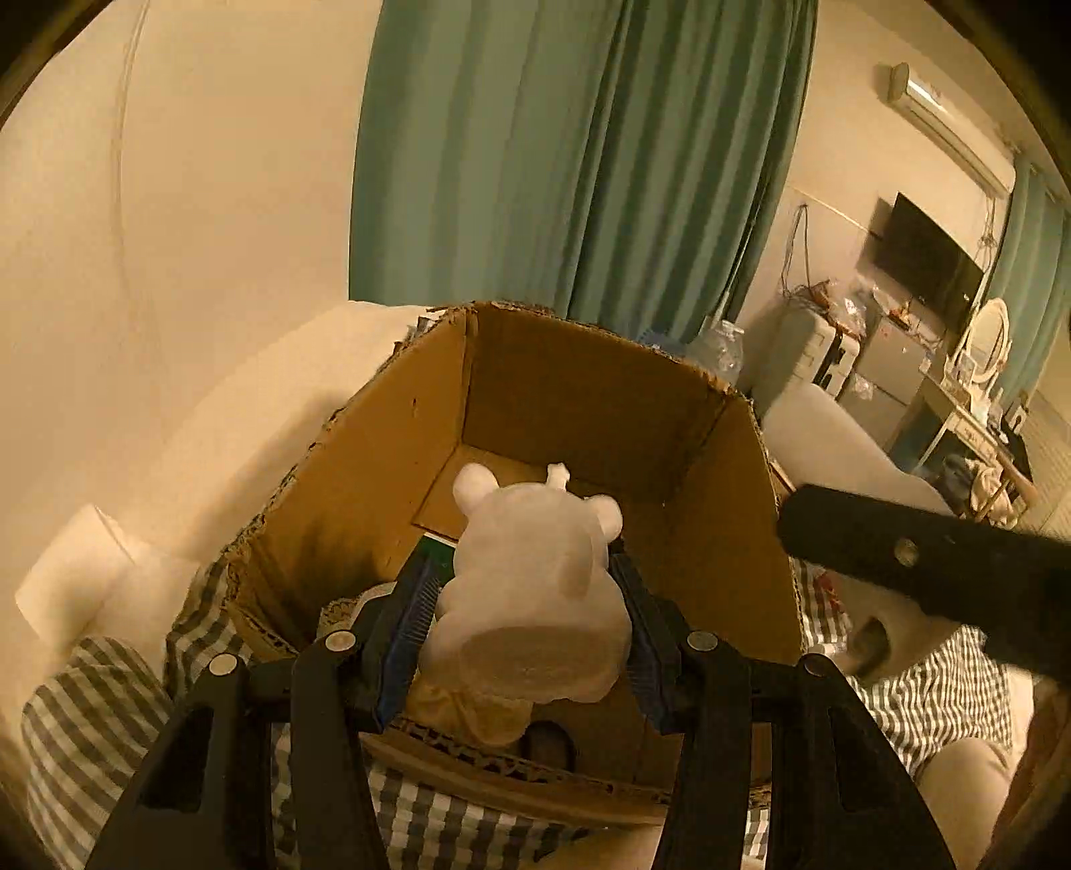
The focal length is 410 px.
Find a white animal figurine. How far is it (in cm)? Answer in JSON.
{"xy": [533, 624], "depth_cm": 7.8}
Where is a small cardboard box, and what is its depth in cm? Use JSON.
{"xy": [507, 388], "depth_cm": 31.1}
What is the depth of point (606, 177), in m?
1.511
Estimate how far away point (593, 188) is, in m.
1.540
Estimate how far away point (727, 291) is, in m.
1.635
